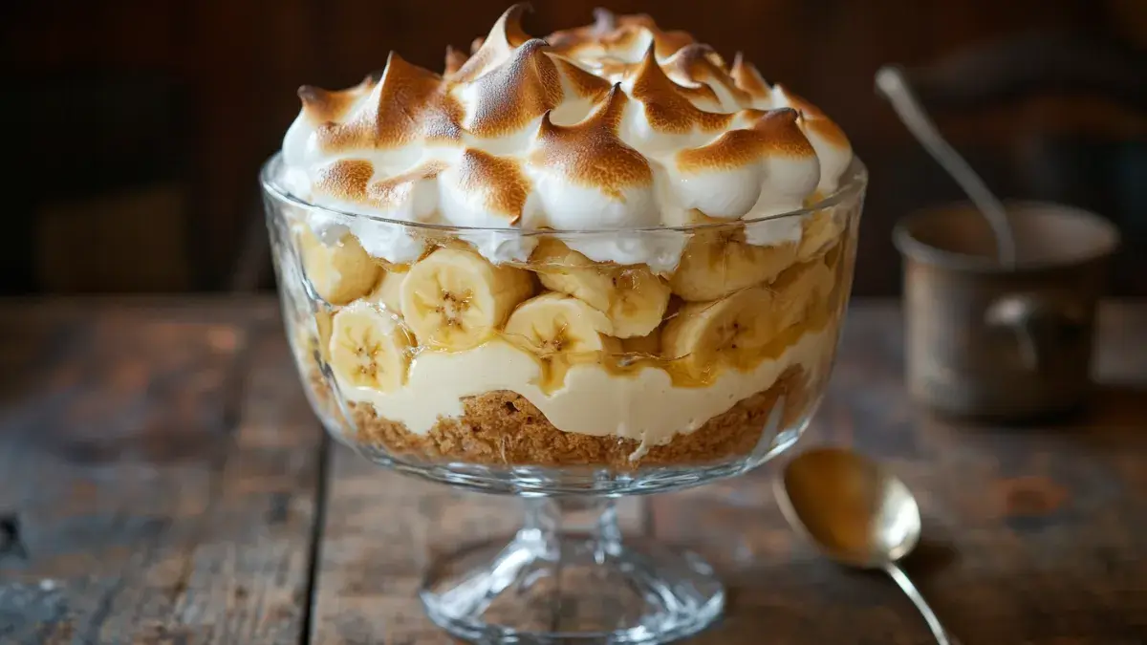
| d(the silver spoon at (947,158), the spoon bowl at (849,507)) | 22.9 cm |
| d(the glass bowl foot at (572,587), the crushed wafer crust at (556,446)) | 9.2 cm |
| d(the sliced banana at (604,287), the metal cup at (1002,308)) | 25.8 cm |
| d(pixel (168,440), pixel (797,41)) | 41.9 cm |
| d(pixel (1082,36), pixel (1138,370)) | 26.3 cm |
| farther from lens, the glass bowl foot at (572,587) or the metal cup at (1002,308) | the metal cup |
